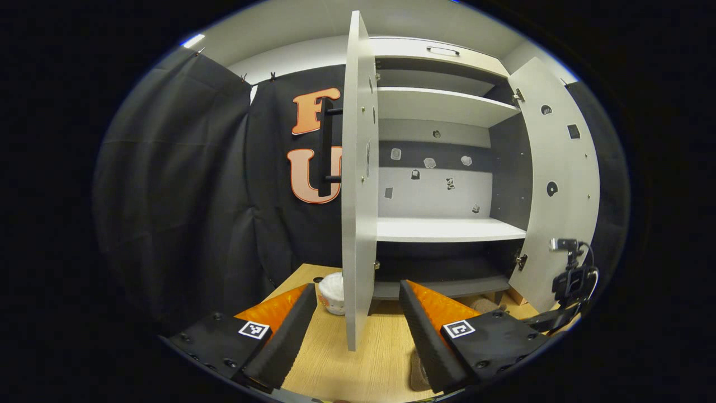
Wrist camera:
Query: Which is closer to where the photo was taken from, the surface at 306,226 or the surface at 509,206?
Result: the surface at 509,206
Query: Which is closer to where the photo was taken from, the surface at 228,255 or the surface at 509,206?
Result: the surface at 509,206
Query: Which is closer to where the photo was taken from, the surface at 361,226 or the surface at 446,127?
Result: the surface at 361,226
